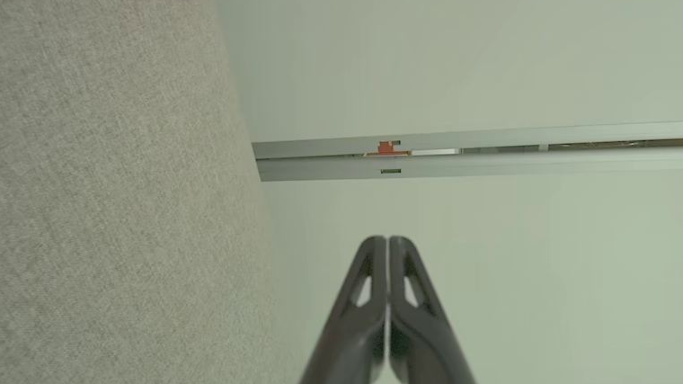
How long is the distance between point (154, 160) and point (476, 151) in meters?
0.59

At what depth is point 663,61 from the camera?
63.9 cm

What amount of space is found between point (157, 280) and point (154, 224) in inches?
1.24

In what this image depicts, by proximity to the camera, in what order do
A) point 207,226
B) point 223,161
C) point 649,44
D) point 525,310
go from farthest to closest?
point 525,310
point 649,44
point 223,161
point 207,226

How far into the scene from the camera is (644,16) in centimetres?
61.4

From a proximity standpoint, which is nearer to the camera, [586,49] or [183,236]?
[183,236]

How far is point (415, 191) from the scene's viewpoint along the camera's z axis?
77.5 cm

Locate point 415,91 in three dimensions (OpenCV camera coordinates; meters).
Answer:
(0.119, -0.159, 0.693)

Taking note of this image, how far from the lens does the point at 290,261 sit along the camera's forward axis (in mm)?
874

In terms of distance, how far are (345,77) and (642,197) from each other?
0.57 meters

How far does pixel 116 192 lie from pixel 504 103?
0.61m

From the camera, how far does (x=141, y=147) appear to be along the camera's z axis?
24.5cm

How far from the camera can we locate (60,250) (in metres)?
0.19

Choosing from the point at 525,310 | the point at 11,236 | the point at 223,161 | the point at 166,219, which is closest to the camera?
the point at 11,236

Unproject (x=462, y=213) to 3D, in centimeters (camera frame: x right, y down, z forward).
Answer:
(22.4, 3.8, 78.7)

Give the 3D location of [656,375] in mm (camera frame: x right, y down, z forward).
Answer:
(753, 436, 946)

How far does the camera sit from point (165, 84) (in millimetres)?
276

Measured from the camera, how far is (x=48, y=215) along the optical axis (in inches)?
7.23

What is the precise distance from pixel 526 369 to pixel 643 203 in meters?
0.46

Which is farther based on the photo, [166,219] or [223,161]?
[223,161]

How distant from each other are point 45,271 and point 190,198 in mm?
117

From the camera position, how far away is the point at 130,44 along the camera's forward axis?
24.5 cm
